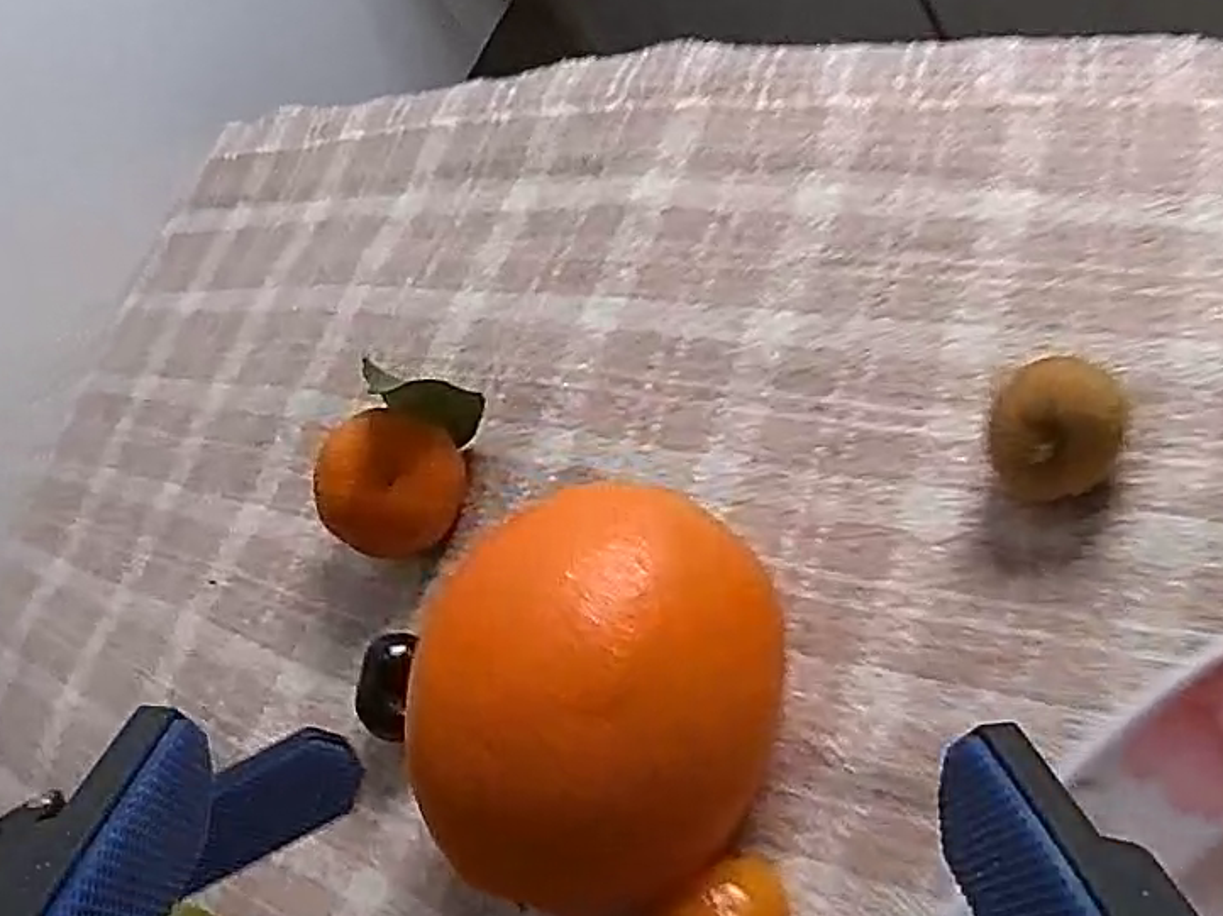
- sensor-to-large orange seen at [600, 659] distance: 15.5 centimeters
- width (the large orange seen at [600, 659]): 6.1 centimeters
